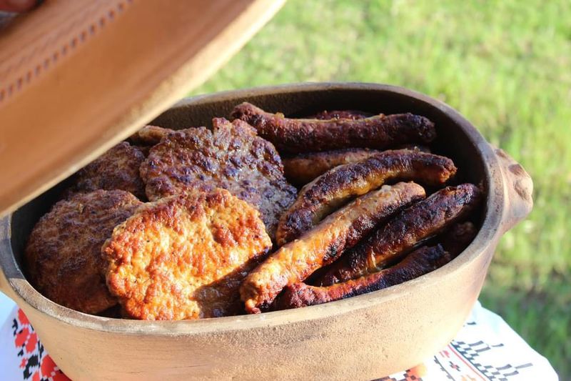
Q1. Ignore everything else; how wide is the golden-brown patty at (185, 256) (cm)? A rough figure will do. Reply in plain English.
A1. Around 9 cm, I'd say.

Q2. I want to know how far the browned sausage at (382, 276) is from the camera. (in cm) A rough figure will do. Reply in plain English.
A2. Somewhere near 50 cm.

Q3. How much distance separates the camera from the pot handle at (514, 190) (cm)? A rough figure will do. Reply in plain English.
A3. 56 cm.

